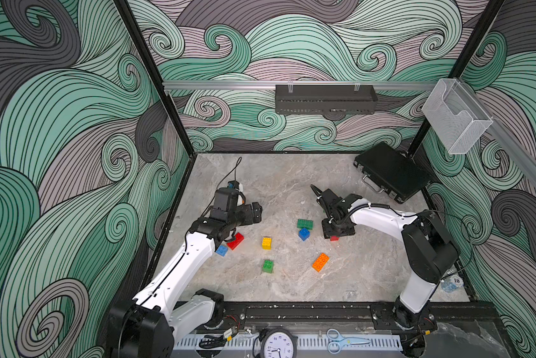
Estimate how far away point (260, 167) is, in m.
1.181
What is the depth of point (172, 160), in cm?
109.9
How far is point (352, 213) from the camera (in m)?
0.628
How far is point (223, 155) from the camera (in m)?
1.232
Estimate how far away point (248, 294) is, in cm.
79.6
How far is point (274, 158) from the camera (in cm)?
122.0
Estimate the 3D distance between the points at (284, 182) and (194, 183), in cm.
43.3
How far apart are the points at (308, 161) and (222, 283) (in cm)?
68.0
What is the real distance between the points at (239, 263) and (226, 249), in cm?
7.7
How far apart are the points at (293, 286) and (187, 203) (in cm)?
58.8
